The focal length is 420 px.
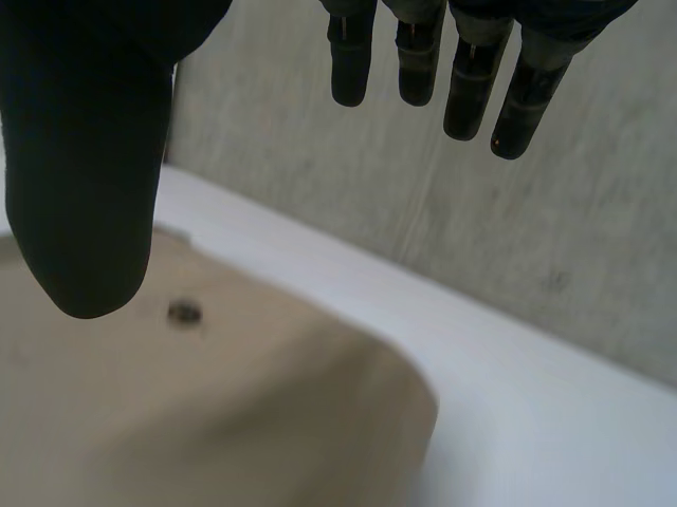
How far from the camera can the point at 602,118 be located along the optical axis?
488mm

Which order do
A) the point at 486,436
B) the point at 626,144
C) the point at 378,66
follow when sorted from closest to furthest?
the point at 486,436
the point at 626,144
the point at 378,66

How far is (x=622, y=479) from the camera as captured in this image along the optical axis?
1.121 ft

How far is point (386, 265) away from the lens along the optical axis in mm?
642

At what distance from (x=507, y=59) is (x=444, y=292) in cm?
31.9

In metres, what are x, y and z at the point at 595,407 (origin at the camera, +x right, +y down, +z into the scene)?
(0.266, 0.161, 0.422)

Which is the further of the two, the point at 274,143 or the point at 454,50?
the point at 274,143

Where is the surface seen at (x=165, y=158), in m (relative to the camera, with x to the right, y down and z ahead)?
(-0.368, -0.199, 0.904)

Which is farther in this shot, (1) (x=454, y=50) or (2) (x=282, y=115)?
(2) (x=282, y=115)

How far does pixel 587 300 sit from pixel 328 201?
0.40 m

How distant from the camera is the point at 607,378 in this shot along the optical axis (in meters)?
0.48

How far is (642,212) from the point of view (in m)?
0.48

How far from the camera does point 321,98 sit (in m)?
0.69

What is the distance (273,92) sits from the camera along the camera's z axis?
735 millimetres

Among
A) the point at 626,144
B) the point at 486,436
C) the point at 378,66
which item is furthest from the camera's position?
the point at 378,66

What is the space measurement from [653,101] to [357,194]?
1.285ft

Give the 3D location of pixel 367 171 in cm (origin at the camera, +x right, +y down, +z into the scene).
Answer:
(5.2, -12.4, 65.8)

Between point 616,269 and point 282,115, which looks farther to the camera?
point 282,115

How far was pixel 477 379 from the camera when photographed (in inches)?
16.39

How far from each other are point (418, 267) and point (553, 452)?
0.32 metres

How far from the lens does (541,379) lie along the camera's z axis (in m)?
0.44

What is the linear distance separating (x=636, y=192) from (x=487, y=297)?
0.713 ft

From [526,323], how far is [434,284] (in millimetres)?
133
